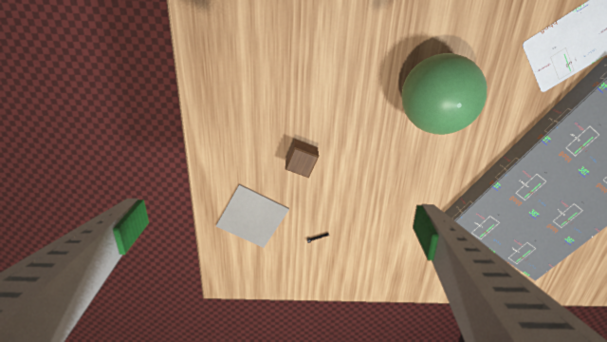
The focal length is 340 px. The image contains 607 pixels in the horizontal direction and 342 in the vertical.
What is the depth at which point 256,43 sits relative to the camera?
30.0cm

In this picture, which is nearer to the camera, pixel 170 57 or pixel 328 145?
pixel 328 145

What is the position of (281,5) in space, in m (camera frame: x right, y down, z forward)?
(-0.019, -0.139, 0.287)

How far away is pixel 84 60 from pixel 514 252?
3.676 ft

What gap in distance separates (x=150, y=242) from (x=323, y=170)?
1.107 metres

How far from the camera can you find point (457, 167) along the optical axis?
1.166 ft

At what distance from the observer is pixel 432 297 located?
0.436m

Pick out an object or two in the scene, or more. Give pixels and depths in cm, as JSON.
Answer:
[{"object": "bolt", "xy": [317, 237], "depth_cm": 38.7}, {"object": "tile", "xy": [252, 216], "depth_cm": 37.5}, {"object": "card", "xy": [568, 44], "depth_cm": 30.2}, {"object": "ball", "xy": [444, 93], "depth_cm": 25.7}, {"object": "book", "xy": [545, 184], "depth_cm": 34.0}, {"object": "block", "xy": [302, 158], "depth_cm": 32.1}]

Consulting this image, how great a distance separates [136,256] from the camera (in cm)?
128.3

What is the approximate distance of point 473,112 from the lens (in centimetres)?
26.5

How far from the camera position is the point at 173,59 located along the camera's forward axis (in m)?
0.975

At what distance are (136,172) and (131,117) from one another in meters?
0.190

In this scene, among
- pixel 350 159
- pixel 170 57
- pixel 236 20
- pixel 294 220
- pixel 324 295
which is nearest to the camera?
pixel 236 20

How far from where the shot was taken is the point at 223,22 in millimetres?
292

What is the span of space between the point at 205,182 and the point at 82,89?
88.8 cm

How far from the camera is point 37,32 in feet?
3.087

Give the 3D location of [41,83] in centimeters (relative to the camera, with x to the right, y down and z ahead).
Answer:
(-76.9, -25.7, 100.1)
